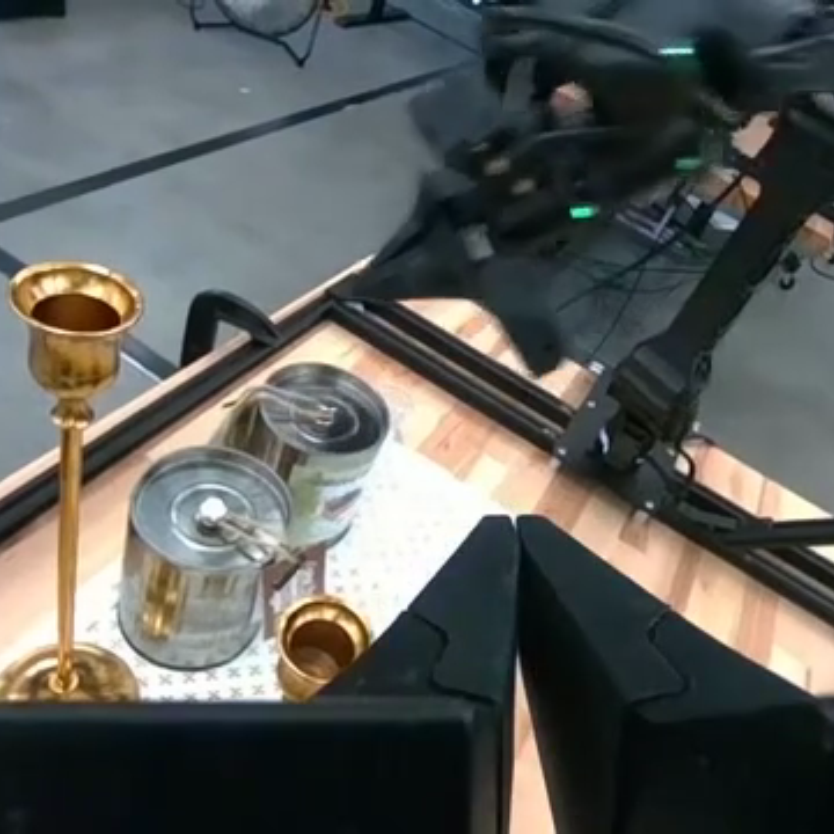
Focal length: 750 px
the tall gold candle stick holder at [77, 302] distance (gripper tips): 16.2 cm.
